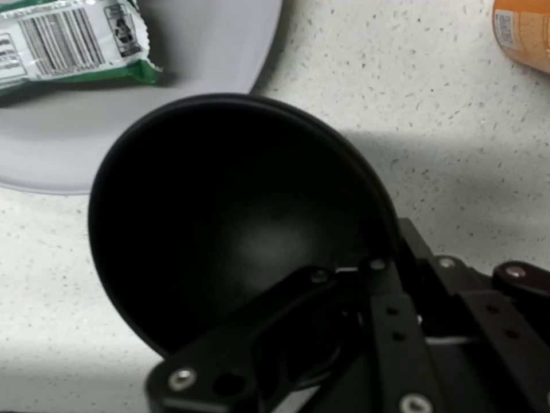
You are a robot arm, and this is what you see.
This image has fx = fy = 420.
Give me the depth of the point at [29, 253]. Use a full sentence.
The estimated depth of the point at [29, 253] from the camera is 30.1 centimetres.

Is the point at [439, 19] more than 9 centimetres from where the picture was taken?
yes

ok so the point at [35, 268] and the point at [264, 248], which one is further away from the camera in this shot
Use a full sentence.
From the camera's viewpoint, the farther of the point at [35, 268] and the point at [264, 248] is the point at [35, 268].

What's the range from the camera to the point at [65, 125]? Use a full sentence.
The picture puts the point at [65, 125] at a depth of 25.0 centimetres.

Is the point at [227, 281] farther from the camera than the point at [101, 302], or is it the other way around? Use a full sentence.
Between the point at [227, 281] and the point at [101, 302], the one lying at greater depth is the point at [101, 302].

